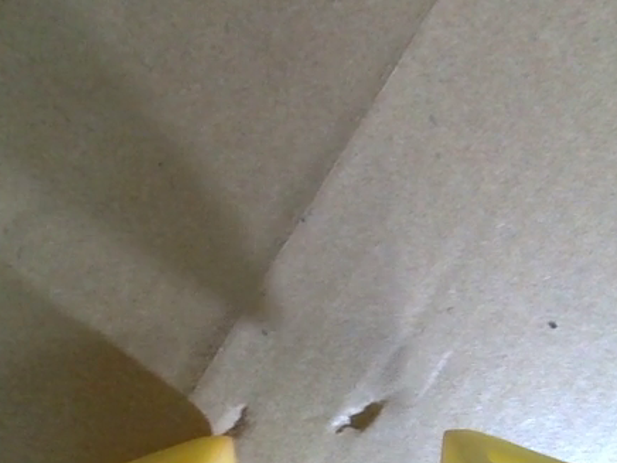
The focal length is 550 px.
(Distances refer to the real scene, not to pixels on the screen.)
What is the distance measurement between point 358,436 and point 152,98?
72 millimetres

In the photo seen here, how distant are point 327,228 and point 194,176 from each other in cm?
2.4

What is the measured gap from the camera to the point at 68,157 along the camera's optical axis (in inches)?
3.26

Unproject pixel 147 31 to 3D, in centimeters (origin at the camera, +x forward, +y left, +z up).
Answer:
(8.3, 2.3, 2.9)

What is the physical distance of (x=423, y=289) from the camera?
0.104 m

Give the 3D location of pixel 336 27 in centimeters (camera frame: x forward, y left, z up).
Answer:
(9.0, -0.5, 3.3)

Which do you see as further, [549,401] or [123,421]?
[549,401]

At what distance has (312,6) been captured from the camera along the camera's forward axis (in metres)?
0.088

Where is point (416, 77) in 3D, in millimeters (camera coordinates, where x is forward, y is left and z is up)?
(95, -19, 26)

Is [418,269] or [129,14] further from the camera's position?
[418,269]

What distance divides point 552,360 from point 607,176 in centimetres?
4.0

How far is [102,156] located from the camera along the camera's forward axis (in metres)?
0.084

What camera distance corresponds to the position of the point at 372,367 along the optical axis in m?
0.104

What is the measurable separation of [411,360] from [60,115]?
0.074 metres

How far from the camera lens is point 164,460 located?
0.080 m

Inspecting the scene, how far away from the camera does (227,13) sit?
0.085m

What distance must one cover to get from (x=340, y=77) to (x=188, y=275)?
0.041m

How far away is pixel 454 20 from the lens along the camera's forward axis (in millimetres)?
95

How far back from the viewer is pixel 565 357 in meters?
0.117
